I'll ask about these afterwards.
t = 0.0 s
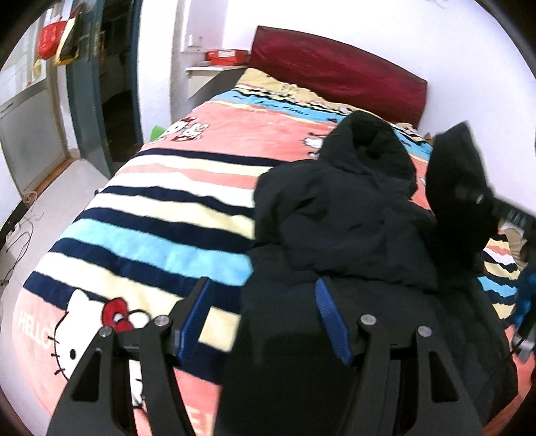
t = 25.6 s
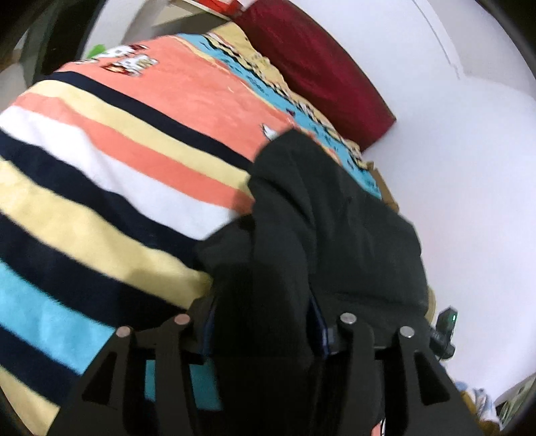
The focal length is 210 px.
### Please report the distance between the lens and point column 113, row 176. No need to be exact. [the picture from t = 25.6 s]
140 mm

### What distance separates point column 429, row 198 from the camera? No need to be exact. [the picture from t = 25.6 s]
955 mm

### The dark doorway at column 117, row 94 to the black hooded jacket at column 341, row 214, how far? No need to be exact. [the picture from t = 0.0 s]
1987 mm

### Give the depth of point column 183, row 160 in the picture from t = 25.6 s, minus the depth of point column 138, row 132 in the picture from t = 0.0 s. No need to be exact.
-838 mm

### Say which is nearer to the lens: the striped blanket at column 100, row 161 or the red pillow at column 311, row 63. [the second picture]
the striped blanket

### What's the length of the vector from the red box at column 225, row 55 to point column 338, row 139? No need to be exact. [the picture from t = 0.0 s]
1202 mm

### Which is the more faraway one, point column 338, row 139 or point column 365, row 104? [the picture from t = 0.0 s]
point column 365, row 104

